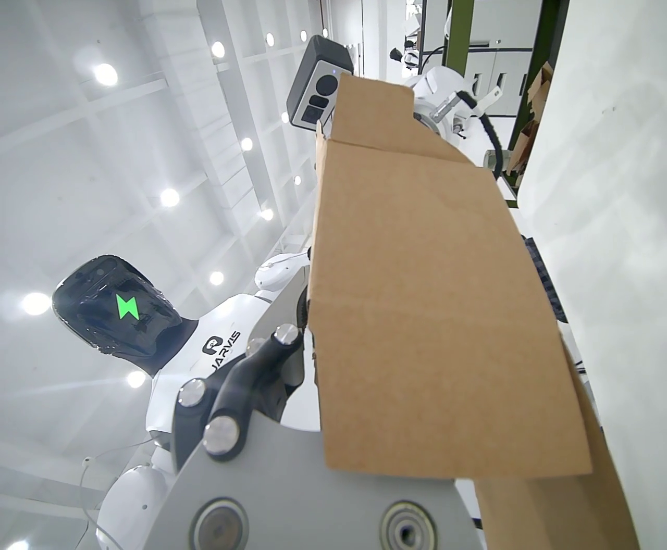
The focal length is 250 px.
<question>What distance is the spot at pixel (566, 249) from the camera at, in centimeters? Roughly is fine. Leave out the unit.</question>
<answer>34</answer>
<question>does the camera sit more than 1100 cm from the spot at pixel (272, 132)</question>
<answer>No.</answer>
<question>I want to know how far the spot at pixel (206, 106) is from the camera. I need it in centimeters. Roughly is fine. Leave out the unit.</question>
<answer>357</answer>
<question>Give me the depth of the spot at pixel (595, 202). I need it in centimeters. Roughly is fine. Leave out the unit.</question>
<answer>28</answer>
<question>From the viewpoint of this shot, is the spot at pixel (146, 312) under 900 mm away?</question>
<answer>Yes.</answer>
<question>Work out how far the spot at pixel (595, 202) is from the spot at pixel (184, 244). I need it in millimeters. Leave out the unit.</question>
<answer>4212</answer>
